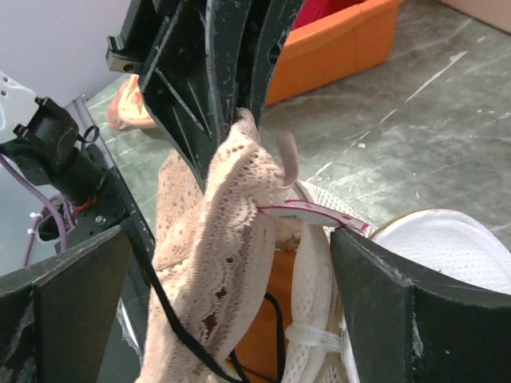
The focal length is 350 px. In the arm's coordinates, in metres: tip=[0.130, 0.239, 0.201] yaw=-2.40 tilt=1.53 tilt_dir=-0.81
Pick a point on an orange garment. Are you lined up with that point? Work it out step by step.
Orange garment: at (255, 350)
Spot straight below the gripper: (230, 233)
Error right in the image ~ -0.036 m (as if seen from straight overhead; perspective puts the point's pixel right of the landing spot)
Error up in the image ~ -0.020 m
Image right, in the arm's axes = (cos(yaw), sin(yaw)) = (cos(-2.40), sin(-2.40)) = (-0.737, -0.675)
Image up, in the arm's axes = (-sin(yaw), cos(yaw)) = (0.675, -0.737)
Move = error right * image right + error up * image up = -0.036 * (-0.737, -0.675) + (-0.020) * (0.675, -0.737) = (0.013, 0.039) m
New position = tip + move = (0.130, 0.239) + (0.013, 0.039) = (0.143, 0.278) m
Distance to move = sqrt(0.013**2 + 0.039**2) = 0.041 m
Lined up (within 0.02 m)? 0.041 >= 0.02, so no
